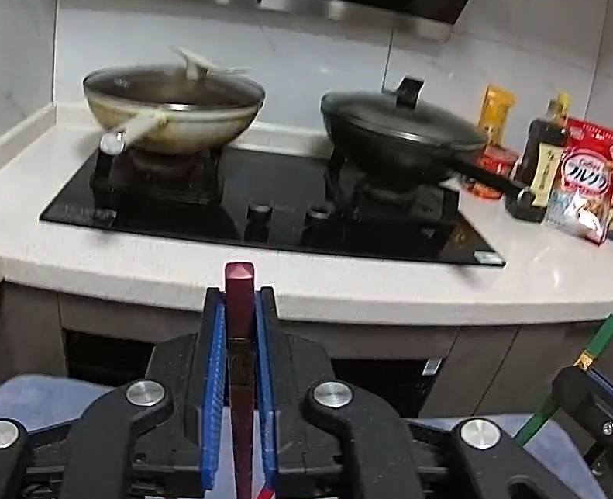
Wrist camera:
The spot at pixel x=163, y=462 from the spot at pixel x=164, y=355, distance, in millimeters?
30
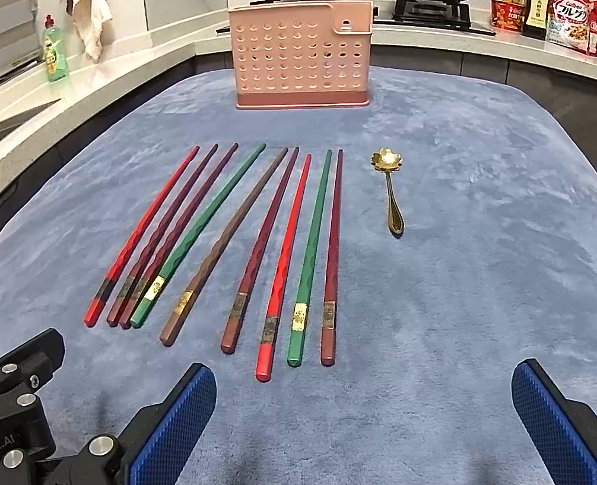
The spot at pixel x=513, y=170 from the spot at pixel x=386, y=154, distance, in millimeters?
136
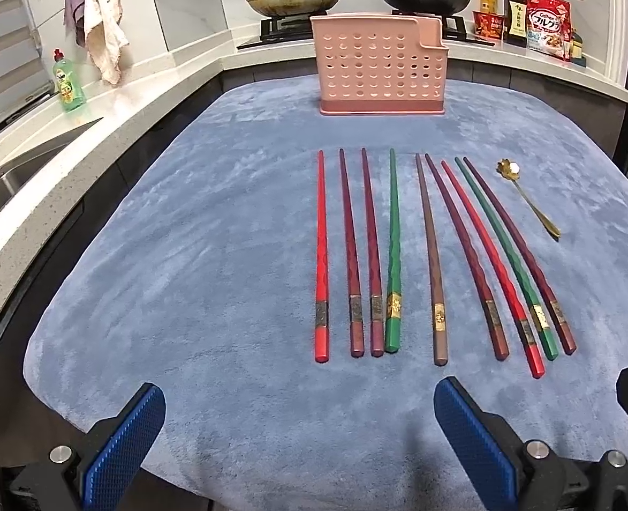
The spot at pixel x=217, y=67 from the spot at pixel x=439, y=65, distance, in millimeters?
587
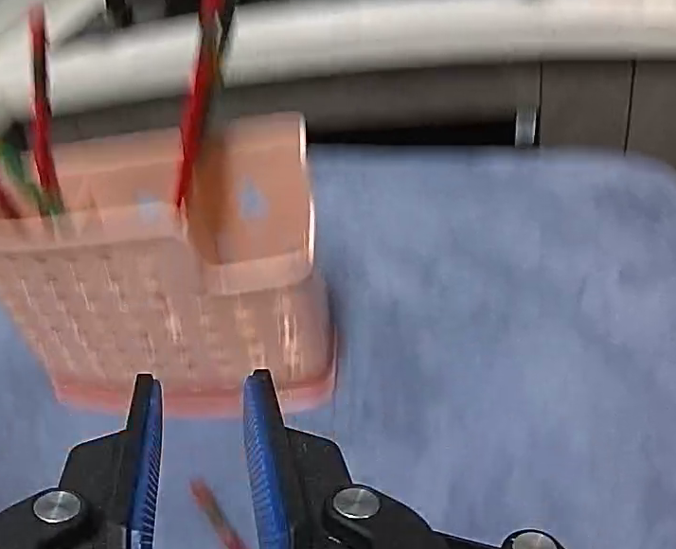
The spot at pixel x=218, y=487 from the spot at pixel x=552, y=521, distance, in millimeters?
178
